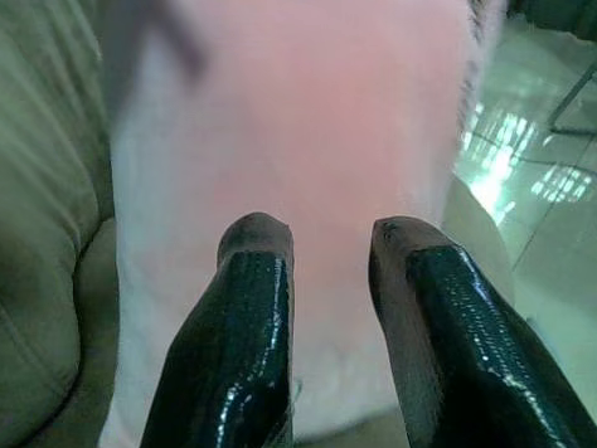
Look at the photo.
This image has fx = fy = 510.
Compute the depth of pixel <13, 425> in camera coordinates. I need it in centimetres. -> 42.4 cm
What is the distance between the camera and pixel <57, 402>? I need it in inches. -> 17.5 in
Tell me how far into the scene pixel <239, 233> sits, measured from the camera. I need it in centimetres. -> 9.0 cm
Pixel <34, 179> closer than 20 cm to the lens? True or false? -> false
